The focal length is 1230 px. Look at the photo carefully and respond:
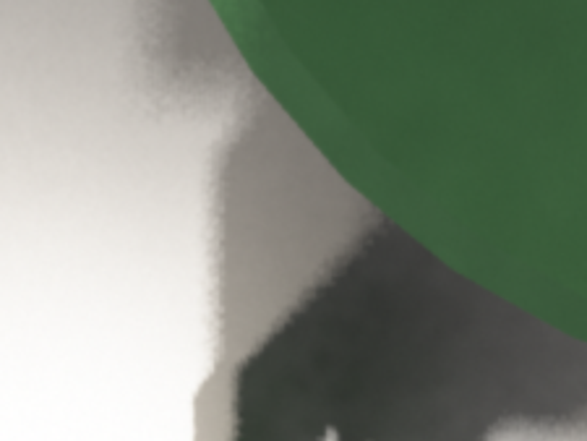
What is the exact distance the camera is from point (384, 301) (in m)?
0.123

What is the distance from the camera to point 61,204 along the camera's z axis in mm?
124

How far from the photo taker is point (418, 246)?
0.121m

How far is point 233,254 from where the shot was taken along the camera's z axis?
4.86 inches

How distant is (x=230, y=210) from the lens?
12.2 centimetres

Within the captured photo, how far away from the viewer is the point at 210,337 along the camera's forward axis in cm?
12.6

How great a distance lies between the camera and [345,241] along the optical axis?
12.2cm

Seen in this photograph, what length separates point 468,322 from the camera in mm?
122

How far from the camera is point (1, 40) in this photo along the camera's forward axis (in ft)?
0.398
